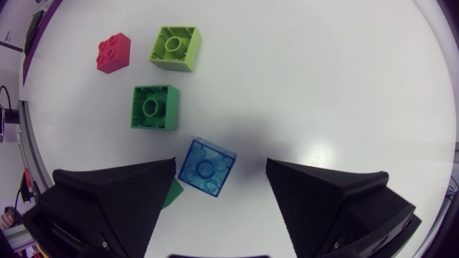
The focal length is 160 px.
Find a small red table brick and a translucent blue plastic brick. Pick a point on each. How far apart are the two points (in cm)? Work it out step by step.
Small red table brick: pixel (115, 52), depth ≈ 11.9 cm
Translucent blue plastic brick: pixel (206, 166), depth ≈ 10.6 cm
Gap in the image plane ≈ 13.1 cm
Depth gap = 11.9 - 10.6 = 1.3 cm
Distance = sqrt(gap in the image plane^2 + depth gap^2) = sqrt(13.1^2 + 1.3^2) = 13.2 cm
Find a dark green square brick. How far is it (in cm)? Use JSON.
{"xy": [155, 107], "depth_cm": 12.0}
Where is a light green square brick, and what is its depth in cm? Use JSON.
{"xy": [176, 49], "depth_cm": 10.8}
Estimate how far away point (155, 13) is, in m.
0.136
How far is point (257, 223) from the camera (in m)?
0.117
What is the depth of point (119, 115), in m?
0.135
